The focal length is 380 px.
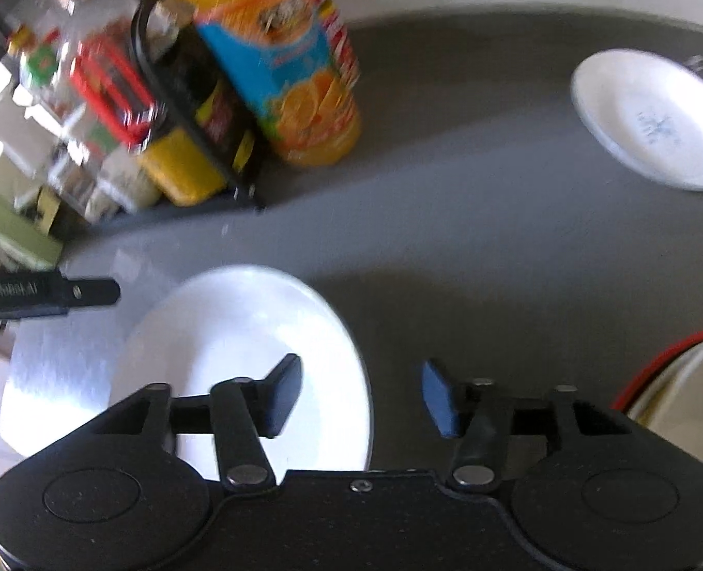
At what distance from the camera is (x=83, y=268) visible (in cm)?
39.5

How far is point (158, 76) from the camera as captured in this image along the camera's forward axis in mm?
200

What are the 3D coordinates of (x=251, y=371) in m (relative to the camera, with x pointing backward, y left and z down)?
(-0.260, 0.070, 0.061)

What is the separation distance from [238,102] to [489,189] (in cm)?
22.3

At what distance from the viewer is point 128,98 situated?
0.779 ft

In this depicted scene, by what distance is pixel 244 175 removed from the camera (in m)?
0.300

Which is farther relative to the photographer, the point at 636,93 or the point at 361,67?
the point at 361,67

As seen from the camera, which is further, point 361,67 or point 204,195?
point 361,67

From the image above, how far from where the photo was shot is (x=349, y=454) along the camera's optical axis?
202mm

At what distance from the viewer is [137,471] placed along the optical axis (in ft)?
0.173

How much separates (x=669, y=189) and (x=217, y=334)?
376 mm

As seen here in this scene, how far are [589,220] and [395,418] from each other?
19.3cm

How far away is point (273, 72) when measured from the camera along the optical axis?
23.2 cm

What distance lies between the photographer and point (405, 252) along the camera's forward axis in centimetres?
27.0

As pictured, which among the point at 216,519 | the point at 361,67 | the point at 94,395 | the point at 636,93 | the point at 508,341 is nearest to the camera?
the point at 216,519

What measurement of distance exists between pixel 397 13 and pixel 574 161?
0.788 feet

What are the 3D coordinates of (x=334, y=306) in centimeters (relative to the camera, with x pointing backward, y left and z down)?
(-27.1, 1.2, 1.5)

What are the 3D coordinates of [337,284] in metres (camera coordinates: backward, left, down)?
(-0.277, 0.010, 0.000)

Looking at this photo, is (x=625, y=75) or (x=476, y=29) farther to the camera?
(x=476, y=29)

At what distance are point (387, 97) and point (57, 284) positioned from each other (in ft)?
1.058

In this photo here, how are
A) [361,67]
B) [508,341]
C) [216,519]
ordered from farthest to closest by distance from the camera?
[361,67] → [508,341] → [216,519]

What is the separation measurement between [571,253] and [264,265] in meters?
0.232

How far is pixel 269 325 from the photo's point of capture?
10.40 inches
